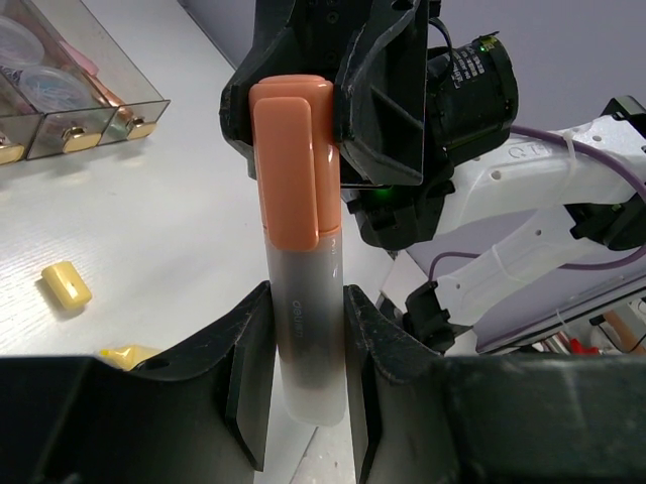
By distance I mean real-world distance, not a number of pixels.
**Question:** How far is the point at [106, 95] located from the point at [292, 308]? A rough figure will do.
**Answer:** approximately 494 millimetres

**Question:** From this vantage point, how far off is the point at [106, 95]? A rough figure will do.
**Answer:** approximately 481 millimetres

**Question:** The point at [60, 200] — depth? A rough figure will do.
**Answer:** approximately 382 millimetres

**Question:** How far is the point at [226, 115] from the point at [21, 299]? A rough figure will do.
**Answer:** approximately 315 millimetres

**Question:** Report the depth difference of the point at [394, 91] with respect to the point at [292, 308]. A rough figure will do.
**Answer:** approximately 43 millimetres

**Question:** Looking at this photo, what's the depth of the point at [21, 299]? A rough figure will do.
**Answer:** approximately 316 millimetres

**Question:** I want to know how far the point at [226, 115] is from the camera. A rough figure will do.
**Answer:** approximately 104 millimetres

